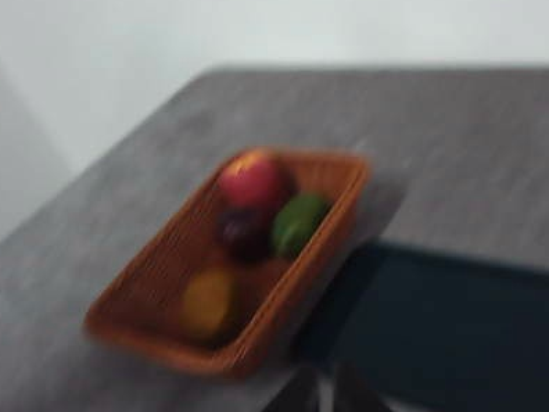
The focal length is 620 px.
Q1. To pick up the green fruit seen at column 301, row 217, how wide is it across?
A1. 4.0 cm

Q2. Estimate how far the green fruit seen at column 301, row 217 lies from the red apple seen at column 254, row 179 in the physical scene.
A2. 8.4 cm

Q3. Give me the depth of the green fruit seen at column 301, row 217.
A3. 61.5 cm

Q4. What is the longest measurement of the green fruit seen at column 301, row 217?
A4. 7.1 cm

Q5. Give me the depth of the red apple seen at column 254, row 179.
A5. 66.6 cm

